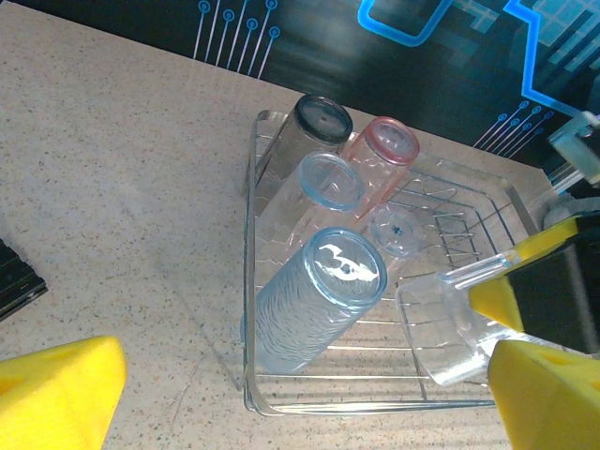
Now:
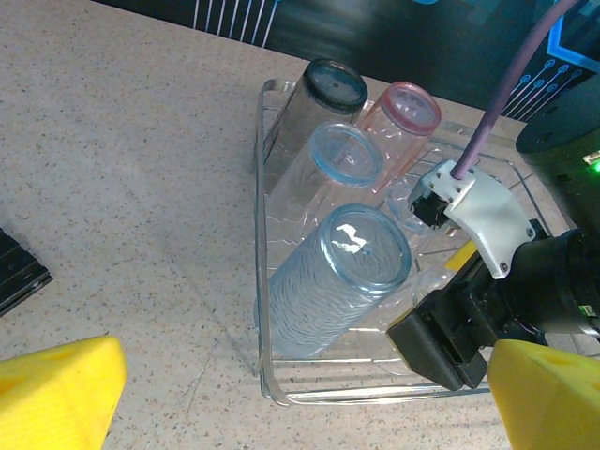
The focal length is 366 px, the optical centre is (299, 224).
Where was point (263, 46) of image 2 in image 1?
[259, 77]
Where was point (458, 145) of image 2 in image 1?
[439, 177]
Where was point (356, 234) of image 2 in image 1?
[338, 255]
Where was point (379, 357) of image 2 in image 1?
[359, 375]
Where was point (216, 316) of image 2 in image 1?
[203, 331]
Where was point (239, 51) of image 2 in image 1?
[236, 81]
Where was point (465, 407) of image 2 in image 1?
[441, 427]
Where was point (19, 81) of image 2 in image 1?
[26, 101]
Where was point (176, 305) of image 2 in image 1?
[166, 319]
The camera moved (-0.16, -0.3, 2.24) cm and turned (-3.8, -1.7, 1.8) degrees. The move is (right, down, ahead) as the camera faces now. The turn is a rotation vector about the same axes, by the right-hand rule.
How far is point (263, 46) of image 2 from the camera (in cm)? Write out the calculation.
Same point in image 1: (259, 77)
Lens distortion: small
Corrected for the turn = (259, 77) rotated by (3.8, 1.7, -1.8) degrees = (264, 50)
Shift in y = 50 - 46 = 4 px, too small to triangulate
Depth by eye ≈ 59.7 cm
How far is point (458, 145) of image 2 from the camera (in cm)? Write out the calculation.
Same point in image 1: (439, 177)
Lens distortion: small
Corrected for the turn = (439, 177) rotated by (3.8, 1.7, -1.8) degrees = (451, 147)
Shift in x = 451 - 458 = -7 px, too small to triangulate
Depth by eye ≈ 64.7 cm
